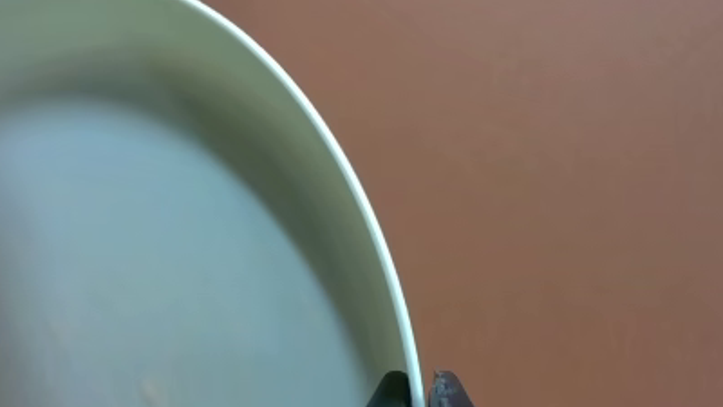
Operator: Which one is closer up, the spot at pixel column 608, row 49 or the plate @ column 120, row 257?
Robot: The plate @ column 120, row 257.
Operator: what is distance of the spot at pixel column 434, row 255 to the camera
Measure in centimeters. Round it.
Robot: Approx. 47 cm.
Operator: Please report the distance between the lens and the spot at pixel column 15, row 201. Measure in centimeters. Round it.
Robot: Approx. 14 cm.
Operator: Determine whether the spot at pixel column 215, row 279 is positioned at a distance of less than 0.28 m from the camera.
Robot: Yes.
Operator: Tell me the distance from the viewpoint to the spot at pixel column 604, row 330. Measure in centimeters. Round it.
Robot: Approx. 42 cm.
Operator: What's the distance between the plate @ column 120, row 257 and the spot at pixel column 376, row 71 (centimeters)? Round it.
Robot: Approx. 38 cm.
